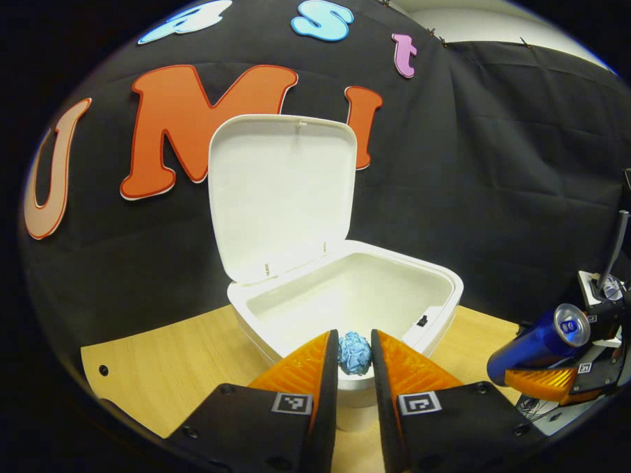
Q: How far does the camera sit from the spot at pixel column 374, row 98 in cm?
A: 59
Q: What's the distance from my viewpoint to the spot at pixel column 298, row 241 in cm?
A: 29
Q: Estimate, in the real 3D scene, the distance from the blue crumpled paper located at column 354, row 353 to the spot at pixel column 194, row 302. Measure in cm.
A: 54
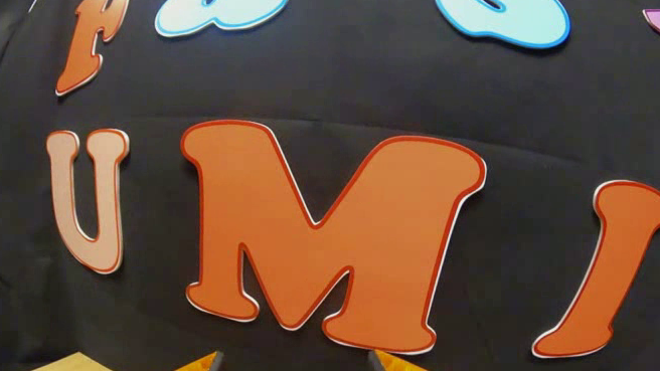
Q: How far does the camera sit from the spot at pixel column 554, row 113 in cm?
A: 28
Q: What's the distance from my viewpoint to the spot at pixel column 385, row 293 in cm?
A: 34
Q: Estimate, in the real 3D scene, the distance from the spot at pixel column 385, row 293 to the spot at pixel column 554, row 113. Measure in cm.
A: 30
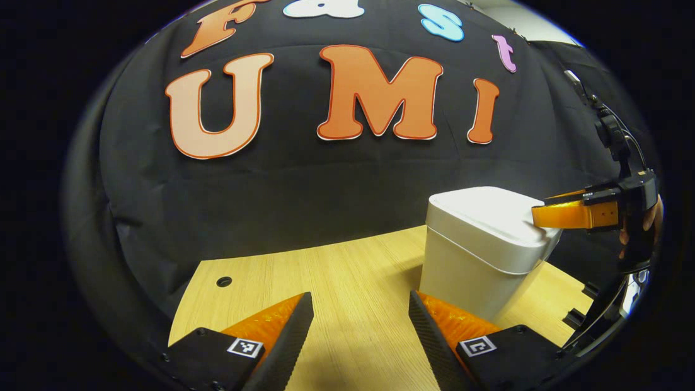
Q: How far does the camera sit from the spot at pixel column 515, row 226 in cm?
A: 19
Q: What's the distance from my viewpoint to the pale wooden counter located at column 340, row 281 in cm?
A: 51
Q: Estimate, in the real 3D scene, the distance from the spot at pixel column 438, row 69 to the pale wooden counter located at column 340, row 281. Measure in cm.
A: 80
